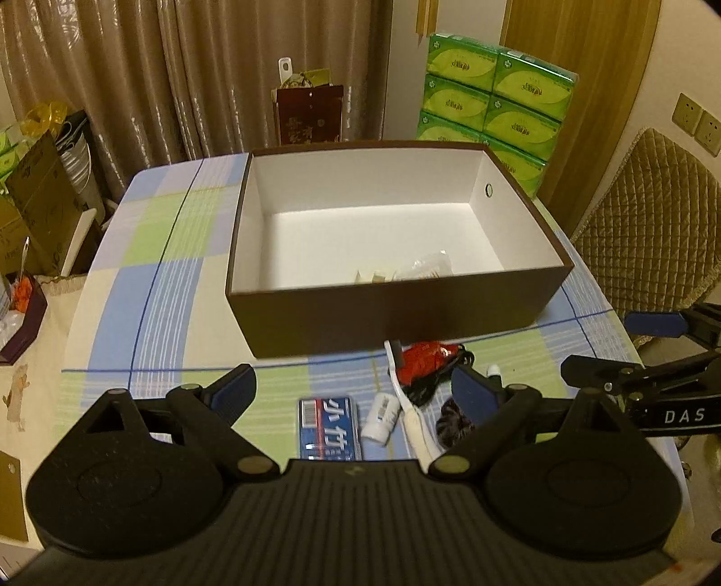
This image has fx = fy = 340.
the depth at point (276, 524) in centimetres? -> 4.8 centimeters
Distance of point (313, 495) from the lens in centimetres? -> 5.5 centimeters
How much distance separates the camera from point (300, 478) in centimetres? -> 5.9 centimeters
how far is point (276, 524) from point (227, 435) in real life
Give it in centimetres. -> 3.1 centimeters
I want to know how far point (130, 438) is from the camera. Give it in centimetres. -> 6.1 centimeters
Guess how far point (558, 441) is from the lens. Give it in centimetres. -> 6.3 centimeters
What is the direct line distance between point (130, 438) and point (558, 441) in centimetres? -> 9.9 centimeters
